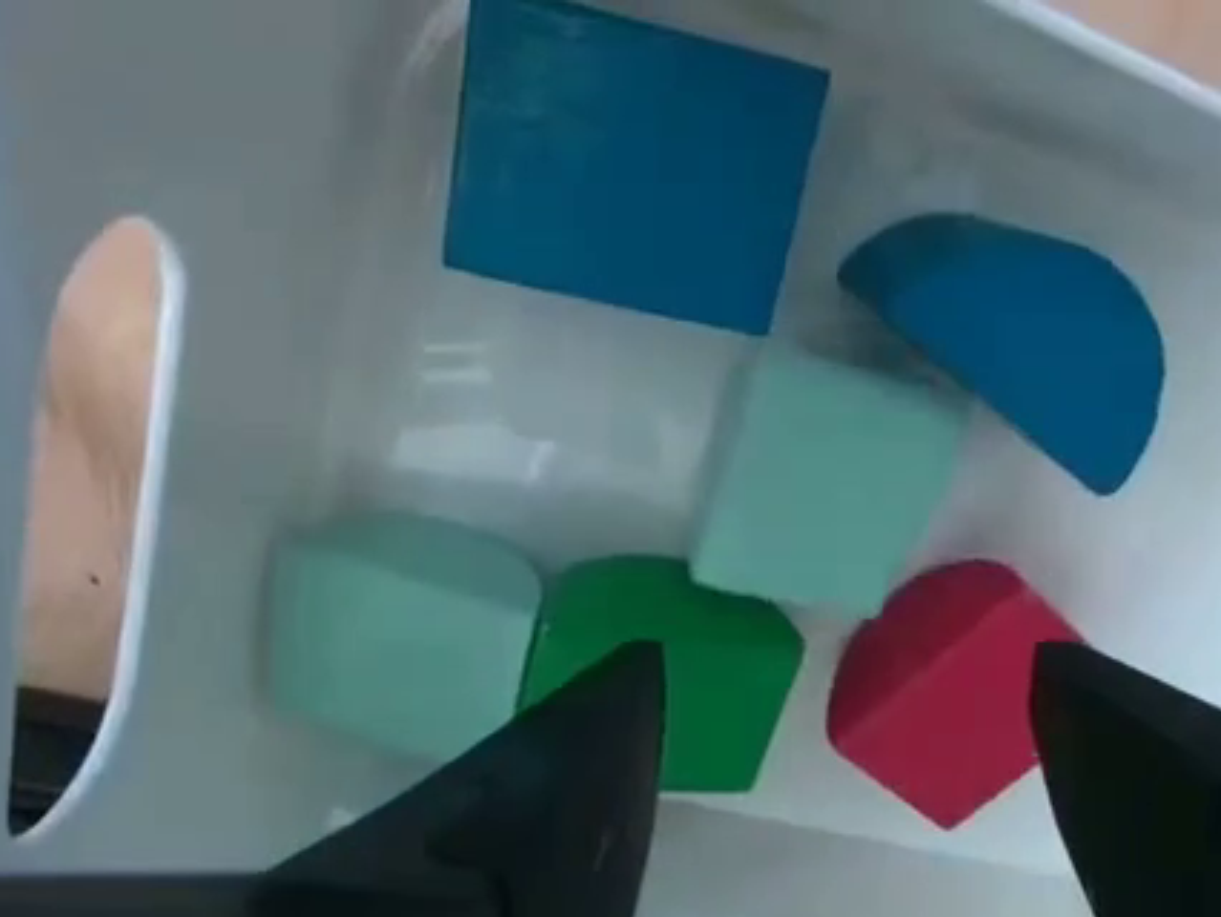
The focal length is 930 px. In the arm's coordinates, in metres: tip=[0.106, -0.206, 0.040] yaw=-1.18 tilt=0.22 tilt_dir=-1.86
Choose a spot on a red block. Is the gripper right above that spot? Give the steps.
Red block: at (932, 674)
Spot straight below the gripper: (790, 571)
Error right in the picture ~ 0.020 m
Error up in the picture ~ -0.017 m
Picture right, in the arm's axes = (cos(yaw), sin(yaw)) = (cos(-1.18), sin(-1.18)) = (0.381, -0.925)
Picture up, in the arm's axes = (-sin(yaw), cos(yaw)) = (0.925, 0.381)
Move = error right * picture right + error up * picture up = 0.020 * (0.381, -0.925) + (-0.017) * (0.925, 0.381) = (-0.008, -0.025) m
New position = tip + move = (0.106, -0.206) + (-0.008, -0.025) = (0.098, -0.231) m
Distance to move = sqrt((-0.008)**2 + (-0.025)**2) = 0.026 m
Lined up (within 0.02 m)? 0.026 >= 0.02, so no
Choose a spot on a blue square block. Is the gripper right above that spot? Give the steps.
Blue square block: at (634, 124)
Spot straight below the gripper: (790, 571)
Error right in the picture ~ -0.019 m
Error up in the picture ~ 0.060 m
Picture right, in the arm's axes = (cos(yaw), sin(yaw)) = (cos(-1.18), sin(-1.18)) = (0.381, -0.925)
Picture up, in the arm's axes = (-sin(yaw), cos(yaw)) = (0.925, 0.381)
Move = error right * picture right + error up * picture up = -0.019 * (0.381, -0.925) + 0.060 * (0.925, 0.381) = (0.048, 0.040) m
New position = tip + move = (0.106, -0.206) + (0.048, 0.040) = (0.154, -0.166) m
Distance to move = sqrt(0.048**2 + 0.040**2) = 0.062 m
Lined up (within 0.02 m)? 0.062 >= 0.02, so no
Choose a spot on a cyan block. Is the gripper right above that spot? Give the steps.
Cyan block: at (405, 597)
Spot straight below the gripper: (790, 571)
Error right in the picture ~ -0.054 m
Error up in the picture ~ -0.002 m
Picture right, in the arm's axes = (cos(yaw), sin(yaw)) = (cos(-1.18), sin(-1.18)) = (0.381, -0.925)
Picture up, in the arm's axes = (-sin(yaw), cos(yaw)) = (0.925, 0.381)
Move = error right * picture right + error up * picture up = -0.054 * (0.381, -0.925) + (-0.002) * (0.925, 0.381) = (-0.022, 0.049) m
New position = tip + move = (0.106, -0.206) + (-0.022, 0.049) = (0.084, -0.157) m
Distance to move = sqrt((-0.022)**2 + 0.049**2) = 0.054 m
Lined up (within 0.02 m)? 0.054 >= 0.02, so no
